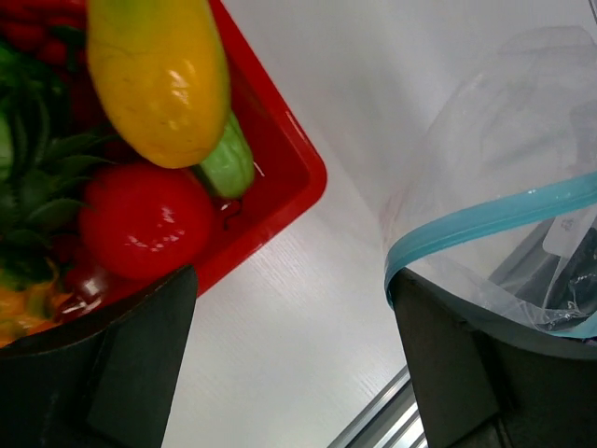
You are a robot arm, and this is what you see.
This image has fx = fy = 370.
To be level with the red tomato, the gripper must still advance 5.0 centimetres.
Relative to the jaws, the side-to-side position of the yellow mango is 6.0 centimetres left.
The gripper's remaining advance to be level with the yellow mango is 7.5 centimetres.
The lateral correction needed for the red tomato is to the left.
